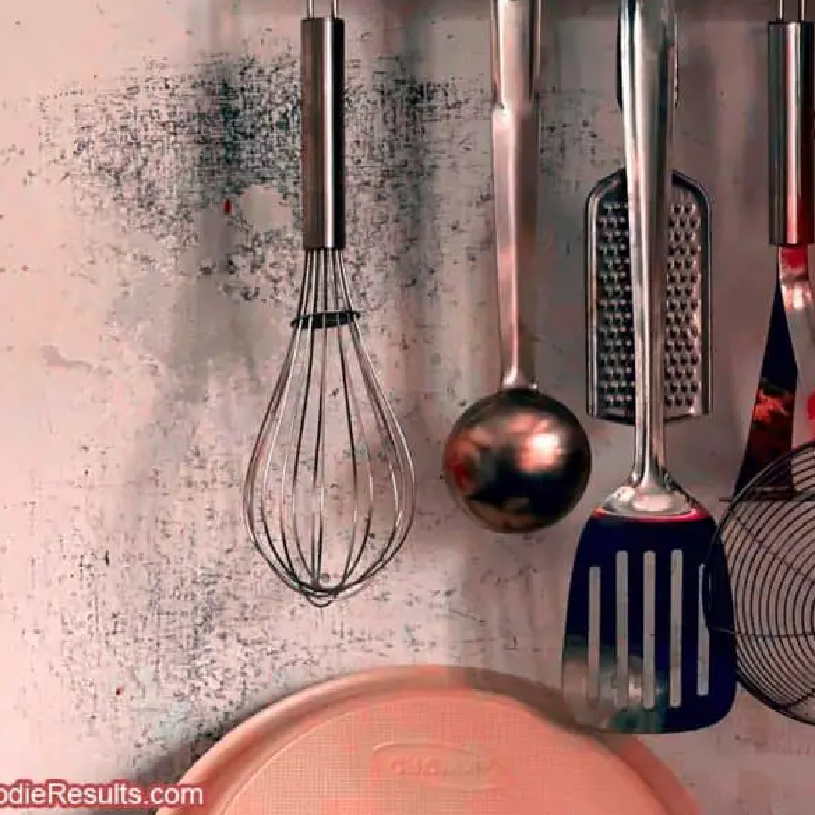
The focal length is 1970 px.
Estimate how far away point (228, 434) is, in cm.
90.1
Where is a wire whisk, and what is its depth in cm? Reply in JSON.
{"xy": [325, 377], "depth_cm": 90.3}
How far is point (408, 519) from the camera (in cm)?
90.0
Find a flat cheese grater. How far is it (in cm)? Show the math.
Position in the image: (677, 302)
Endpoints: (620, 85), (666, 419)
Size in the image = sqrt((666 - 620)^2 + (419 - 85)^2) = 337 px
True size: about 14.9 cm
Distance = focal length * true size / size in the image = 1970 * 14.9 / 337 = 87.1 cm
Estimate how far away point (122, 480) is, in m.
0.90
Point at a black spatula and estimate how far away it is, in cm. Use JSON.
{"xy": [649, 514], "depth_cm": 86.2}
